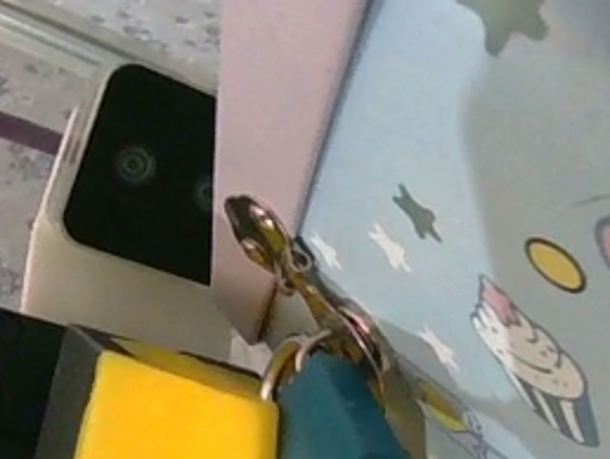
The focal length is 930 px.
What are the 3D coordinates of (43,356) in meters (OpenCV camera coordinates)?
(-0.053, 0.026, 0.191)

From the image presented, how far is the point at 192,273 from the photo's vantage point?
0.695 ft

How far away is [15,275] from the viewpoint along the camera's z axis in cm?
84.2

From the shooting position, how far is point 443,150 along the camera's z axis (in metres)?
0.07

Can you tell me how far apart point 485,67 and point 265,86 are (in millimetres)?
36

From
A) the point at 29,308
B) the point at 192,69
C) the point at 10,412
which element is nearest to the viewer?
the point at 10,412

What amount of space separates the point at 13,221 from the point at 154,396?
29.92 inches

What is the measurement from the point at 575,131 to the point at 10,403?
0.507 ft

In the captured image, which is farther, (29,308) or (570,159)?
(29,308)

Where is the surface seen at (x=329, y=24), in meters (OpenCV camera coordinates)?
(0.002, -0.015, 0.072)

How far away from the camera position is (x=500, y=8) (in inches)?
2.27

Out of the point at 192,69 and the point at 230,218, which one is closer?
the point at 230,218

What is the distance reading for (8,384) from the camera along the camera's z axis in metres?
0.19

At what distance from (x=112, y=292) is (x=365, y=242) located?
118 mm

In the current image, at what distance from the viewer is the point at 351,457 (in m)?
0.11

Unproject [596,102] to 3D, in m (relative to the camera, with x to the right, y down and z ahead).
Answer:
(0.018, -0.008, 0.056)

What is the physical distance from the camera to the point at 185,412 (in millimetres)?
133

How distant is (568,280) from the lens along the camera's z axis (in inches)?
2.71

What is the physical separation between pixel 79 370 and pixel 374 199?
0.08 m

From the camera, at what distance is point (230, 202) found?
5.18 inches

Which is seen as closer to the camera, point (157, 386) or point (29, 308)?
point (157, 386)

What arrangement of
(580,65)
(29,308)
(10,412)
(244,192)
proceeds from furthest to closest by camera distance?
1. (29,308)
2. (10,412)
3. (244,192)
4. (580,65)
